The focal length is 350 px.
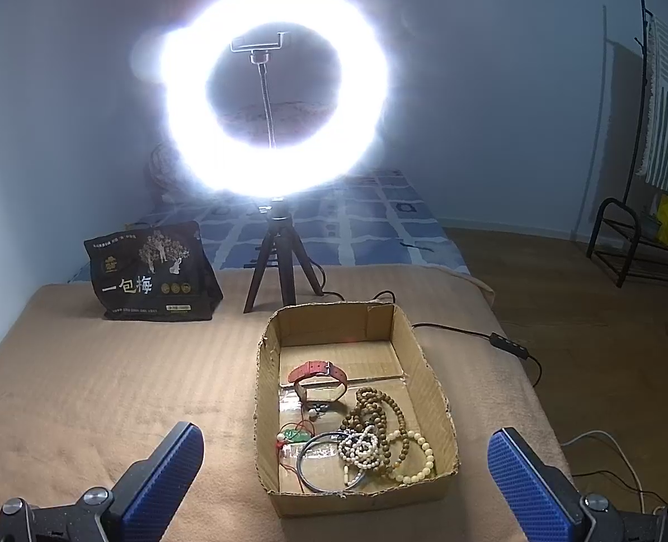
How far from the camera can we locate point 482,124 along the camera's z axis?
1.549 meters

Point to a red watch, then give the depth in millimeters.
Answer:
[318, 371], 345 millimeters

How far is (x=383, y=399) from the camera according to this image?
1.227ft

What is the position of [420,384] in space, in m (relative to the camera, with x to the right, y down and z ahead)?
(0.097, 0.124, 0.358)

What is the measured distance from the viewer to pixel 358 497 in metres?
0.223

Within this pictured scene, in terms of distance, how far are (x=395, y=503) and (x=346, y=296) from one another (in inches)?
14.77

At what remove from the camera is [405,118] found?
157.5 cm

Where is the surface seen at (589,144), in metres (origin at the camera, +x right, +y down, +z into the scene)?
(1.453, -0.807, 1.496)

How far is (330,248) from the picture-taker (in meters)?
0.789

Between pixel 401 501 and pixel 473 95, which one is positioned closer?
pixel 401 501

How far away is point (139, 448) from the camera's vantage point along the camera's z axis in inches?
12.21

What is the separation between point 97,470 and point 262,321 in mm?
332

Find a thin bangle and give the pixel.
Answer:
(320,464)

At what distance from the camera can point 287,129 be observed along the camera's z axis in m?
1.107

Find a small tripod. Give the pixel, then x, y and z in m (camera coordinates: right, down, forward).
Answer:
(284, 267), at (-0.068, -0.006, 0.474)

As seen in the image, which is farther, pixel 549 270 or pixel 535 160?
pixel 535 160

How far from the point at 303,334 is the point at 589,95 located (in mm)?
2055

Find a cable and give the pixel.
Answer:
(480, 337)

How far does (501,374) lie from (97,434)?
0.544 metres

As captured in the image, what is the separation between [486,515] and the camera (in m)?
0.242

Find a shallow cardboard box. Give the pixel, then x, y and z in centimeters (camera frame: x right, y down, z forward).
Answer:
(444, 417), at (10.5, 13.6, 29.3)

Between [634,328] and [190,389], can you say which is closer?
[190,389]

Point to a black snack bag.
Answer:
[153, 272]
